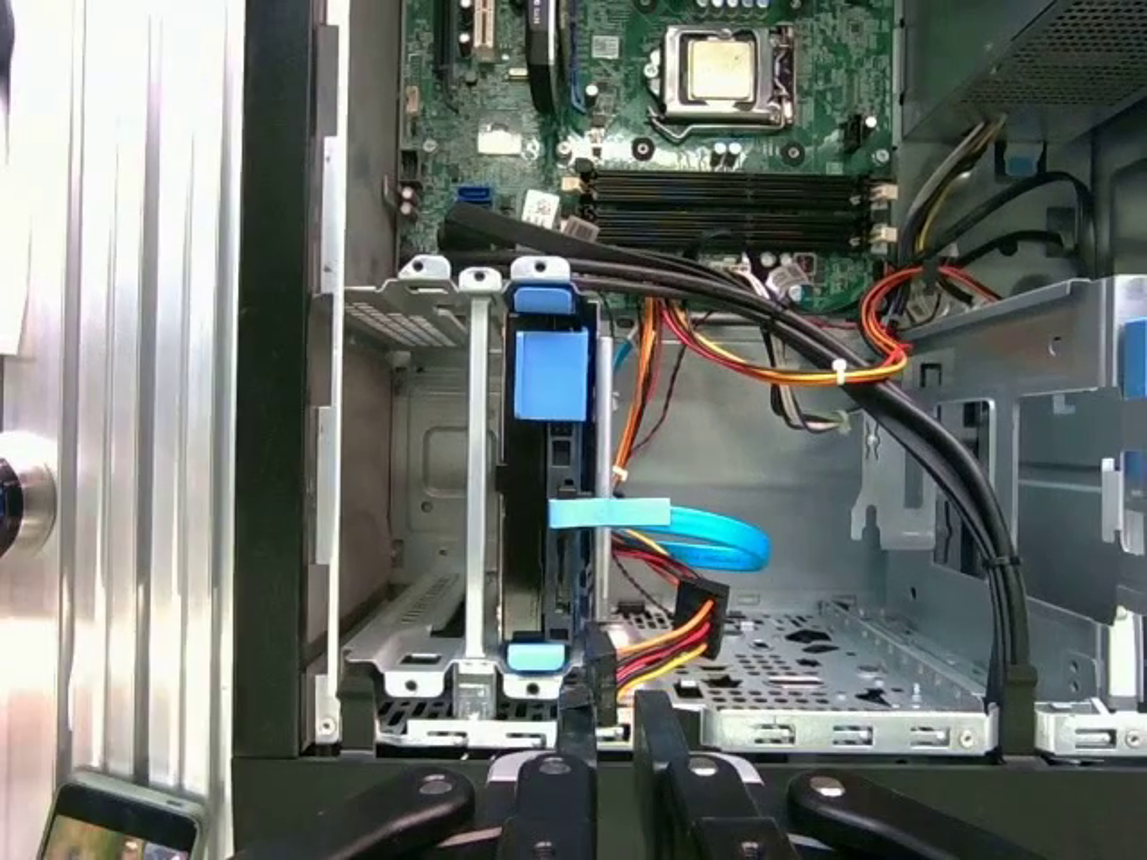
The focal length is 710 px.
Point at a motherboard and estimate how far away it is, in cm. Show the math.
Position in the image: (671, 126)
Opposite edges: (402, 156), (893, 156)
Span in the image = 893 - 402 = 491 px
Actual span ≈ 24.2 cm
Depth = focal length × actual span / span in the image = 710 × 24.2 / 491 = 35.0 cm
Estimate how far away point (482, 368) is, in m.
0.21
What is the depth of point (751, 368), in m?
0.27
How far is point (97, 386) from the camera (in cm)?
36.5
